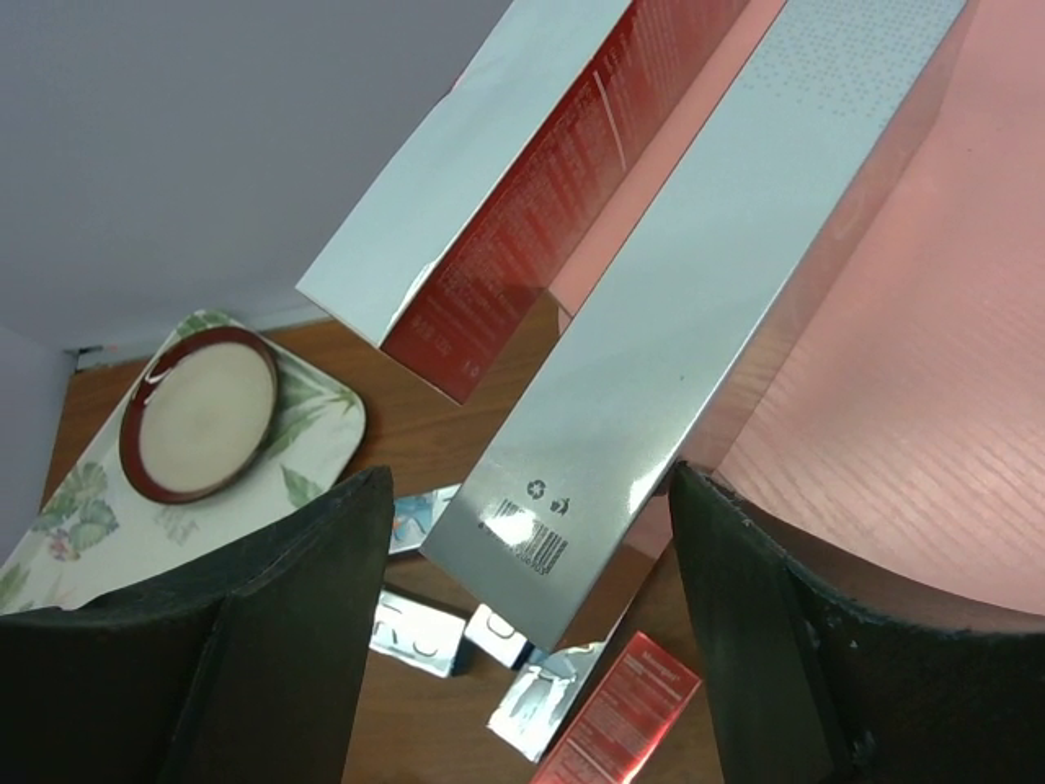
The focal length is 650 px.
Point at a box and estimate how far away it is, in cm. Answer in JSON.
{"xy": [469, 221], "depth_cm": 17.7}
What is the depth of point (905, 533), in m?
0.167
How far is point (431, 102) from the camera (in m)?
0.497
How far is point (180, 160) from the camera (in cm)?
54.2
